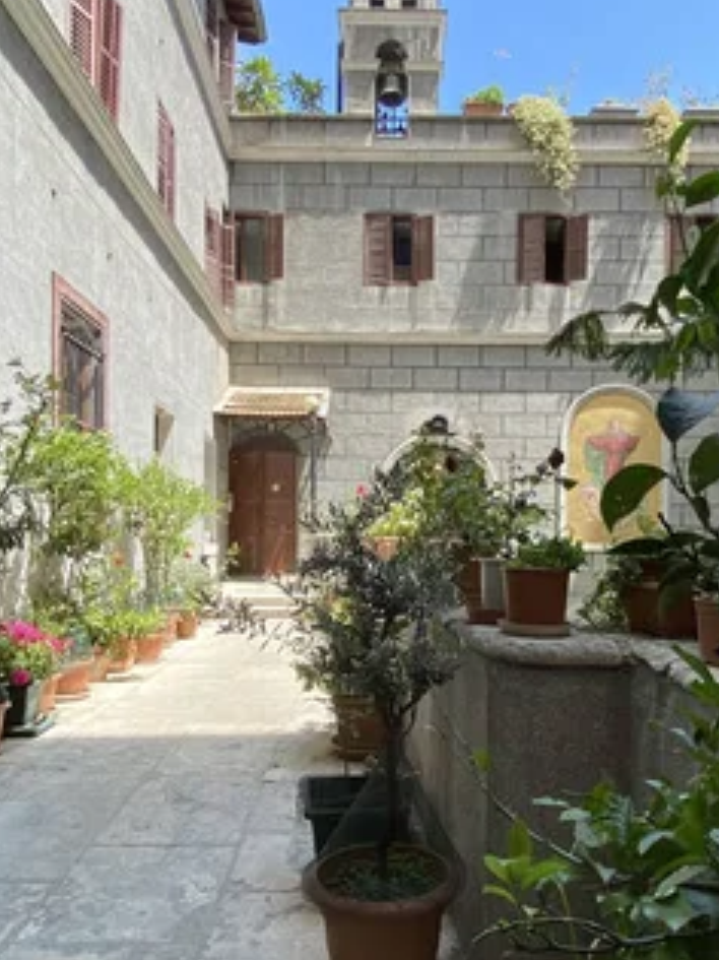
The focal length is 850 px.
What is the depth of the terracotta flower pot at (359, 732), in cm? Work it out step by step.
Endpoints: (355, 694), (355, 763)
Actual size ≈ 36.5 cm
Size in the image = 763 − 694 = 69 px
Distance from the camera = focal length × actual size ÷ size in the image = 850 × 36.5 ÷ 69 = 449.6 cm
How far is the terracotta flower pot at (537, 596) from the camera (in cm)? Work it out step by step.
Endpoints: (537, 567), (537, 636)
Actual size ≈ 20.5 cm
Size in the image = 636 − 567 = 69 px
Distance from the camera = focal length × actual size ÷ size in the image = 850 × 20.5 ÷ 69 = 252.5 cm
